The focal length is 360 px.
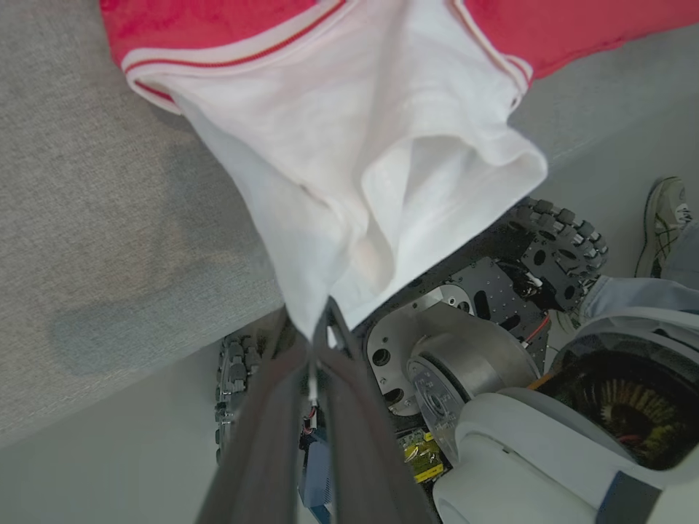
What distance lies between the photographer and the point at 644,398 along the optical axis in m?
0.287

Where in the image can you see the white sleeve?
(365, 168)

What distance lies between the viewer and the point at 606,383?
0.314 metres

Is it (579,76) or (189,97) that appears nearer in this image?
(189,97)

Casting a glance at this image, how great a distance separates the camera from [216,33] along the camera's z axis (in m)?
0.135

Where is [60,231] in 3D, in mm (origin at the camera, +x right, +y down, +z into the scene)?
(-128, -13, 147)

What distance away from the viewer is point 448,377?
414 mm

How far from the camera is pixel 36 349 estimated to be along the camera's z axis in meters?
0.160

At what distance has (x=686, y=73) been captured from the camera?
31.1 cm

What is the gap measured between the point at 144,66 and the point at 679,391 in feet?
1.251

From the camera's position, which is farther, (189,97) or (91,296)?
(91,296)

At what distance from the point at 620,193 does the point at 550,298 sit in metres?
0.394

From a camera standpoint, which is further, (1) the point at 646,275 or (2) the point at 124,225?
(1) the point at 646,275

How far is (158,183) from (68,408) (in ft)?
0.430

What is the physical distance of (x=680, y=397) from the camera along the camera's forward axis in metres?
0.267

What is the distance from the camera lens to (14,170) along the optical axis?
133mm

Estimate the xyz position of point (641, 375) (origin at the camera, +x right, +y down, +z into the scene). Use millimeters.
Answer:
(225, 88, 292)

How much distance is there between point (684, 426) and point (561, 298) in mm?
359
